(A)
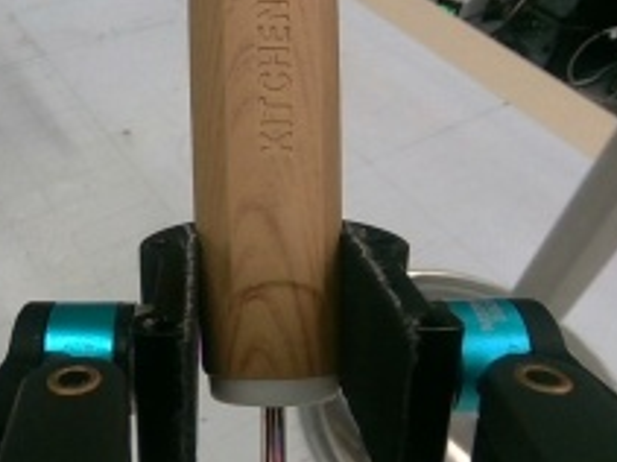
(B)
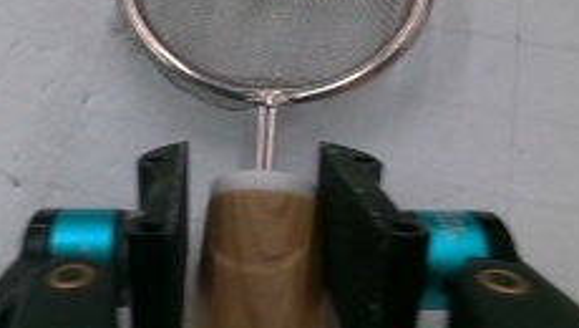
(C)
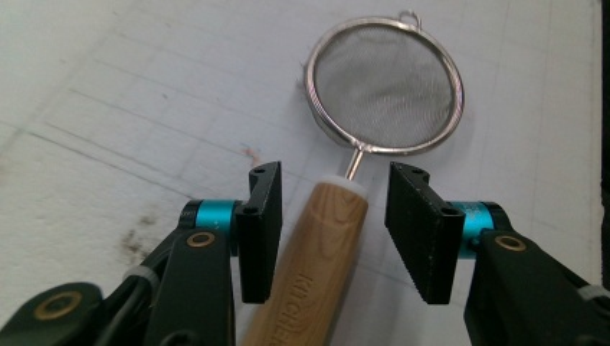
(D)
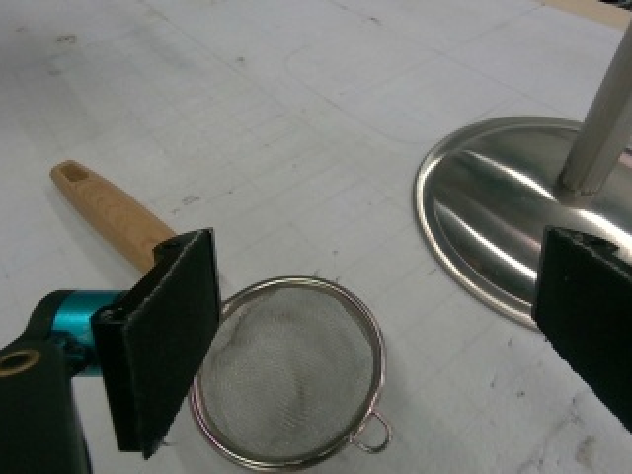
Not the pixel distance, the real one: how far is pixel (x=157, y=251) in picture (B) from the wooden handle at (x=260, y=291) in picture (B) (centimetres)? They're about 1.7cm apart.
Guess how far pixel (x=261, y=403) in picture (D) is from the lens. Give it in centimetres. Roughly 15.8cm.
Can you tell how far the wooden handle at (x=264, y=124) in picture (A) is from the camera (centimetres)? 8.7cm from the camera.
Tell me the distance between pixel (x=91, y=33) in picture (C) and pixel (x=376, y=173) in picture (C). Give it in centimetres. I'd say 16.5cm.
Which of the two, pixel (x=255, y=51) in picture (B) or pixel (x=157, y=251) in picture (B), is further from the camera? That would be pixel (x=255, y=51) in picture (B).
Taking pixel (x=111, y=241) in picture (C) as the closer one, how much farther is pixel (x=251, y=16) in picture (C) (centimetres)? 5.1cm farther.
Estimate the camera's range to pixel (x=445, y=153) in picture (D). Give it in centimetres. The depth is 23.4cm.
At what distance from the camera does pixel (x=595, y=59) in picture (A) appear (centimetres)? Depth: 171.4cm.
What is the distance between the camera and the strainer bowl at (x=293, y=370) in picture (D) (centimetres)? 16.5cm from the camera.
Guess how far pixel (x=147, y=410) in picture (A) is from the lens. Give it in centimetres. Roughly 6.5cm from the viewpoint.
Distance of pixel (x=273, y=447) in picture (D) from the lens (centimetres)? The camera is 14.8cm from pixel (x=273, y=447) in picture (D).
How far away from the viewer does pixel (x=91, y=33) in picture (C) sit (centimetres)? 16.5cm.
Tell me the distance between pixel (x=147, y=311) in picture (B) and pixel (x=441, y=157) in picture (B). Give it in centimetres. Best guess: 7.6cm.
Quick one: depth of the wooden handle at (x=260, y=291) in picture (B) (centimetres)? Estimated at 7.8cm.
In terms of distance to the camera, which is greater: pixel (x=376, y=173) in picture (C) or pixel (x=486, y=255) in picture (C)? Pixel (x=376, y=173) in picture (C) is further.
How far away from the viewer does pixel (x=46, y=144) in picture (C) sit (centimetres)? Roughly 13.8cm from the viewpoint.
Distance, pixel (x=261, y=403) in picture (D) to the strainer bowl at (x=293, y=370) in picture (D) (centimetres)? About 1.7cm, straight-line.
